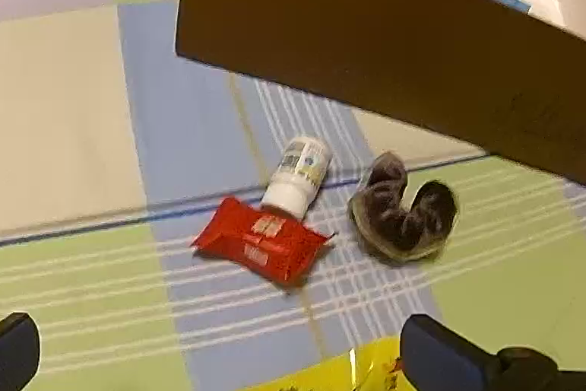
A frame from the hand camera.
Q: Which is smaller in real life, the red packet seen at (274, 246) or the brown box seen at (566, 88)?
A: The red packet
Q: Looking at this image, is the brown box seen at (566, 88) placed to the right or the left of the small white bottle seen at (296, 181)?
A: Right
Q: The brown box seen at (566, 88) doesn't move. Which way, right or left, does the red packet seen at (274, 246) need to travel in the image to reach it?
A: Right
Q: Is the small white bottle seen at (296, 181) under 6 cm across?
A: Yes
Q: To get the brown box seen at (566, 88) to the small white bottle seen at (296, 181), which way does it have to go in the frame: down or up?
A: Down
